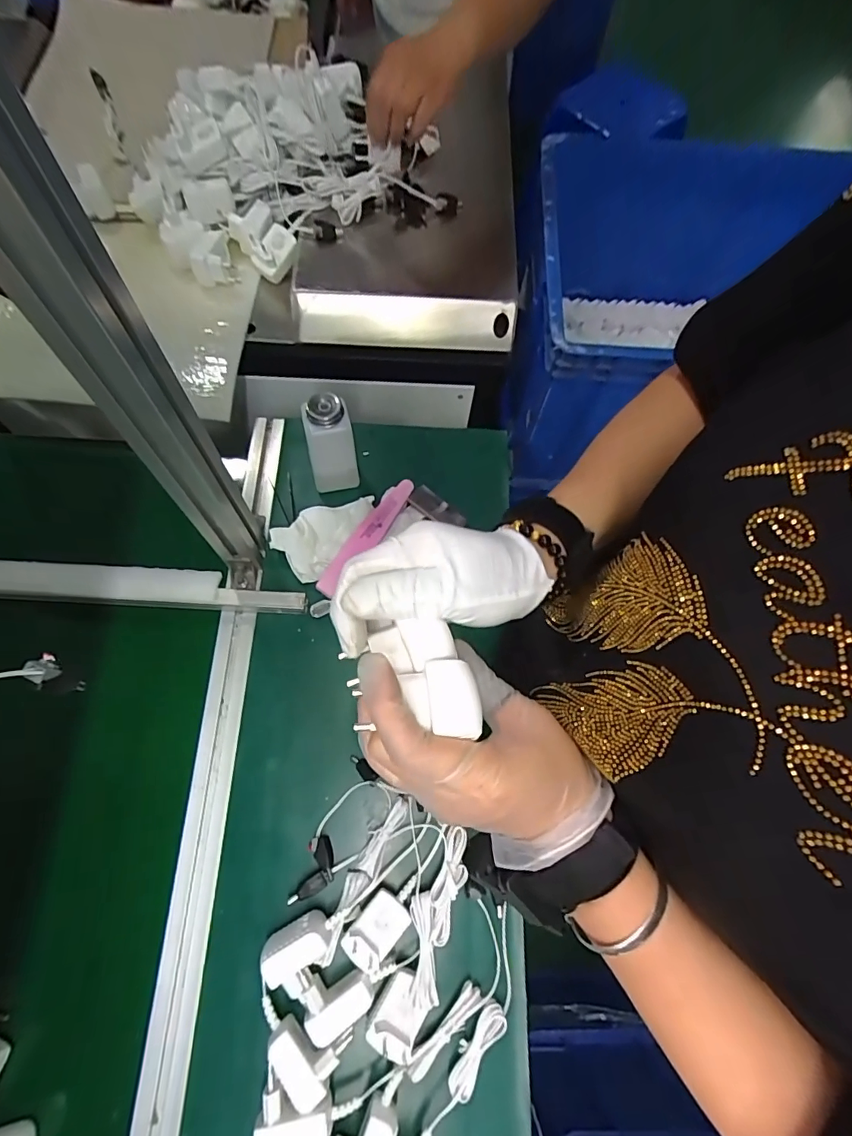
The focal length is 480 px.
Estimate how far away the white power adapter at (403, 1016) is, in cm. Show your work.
Edge pixels: (416, 975), (380, 1055)
Real size ≈ 7.5 cm
Size in the image = √((416 - 380)² + (1055 - 975)²) = 88 px
Distance = focal length × real size / size in the image = 480 × 7.5 / 88 = 40.9 cm
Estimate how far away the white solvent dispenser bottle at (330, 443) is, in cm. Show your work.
Edge pixels: (321, 392), (340, 491)
Real size ≈ 11.3 cm
Size in the image = √((340 - 321)² + (491 - 392)²) = 101 px
Distance = focal length × real size / size in the image = 480 × 11.3 / 101 = 53.7 cm
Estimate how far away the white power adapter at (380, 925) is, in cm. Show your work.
Edge pixels: (400, 901), (351, 962)
Real size ≈ 7.0 cm
Size in the image = √((400 - 351)² + (962 - 901)²) = 78 px
Distance = focal length × real size / size in the image = 480 × 7.0 / 78 = 43.1 cm
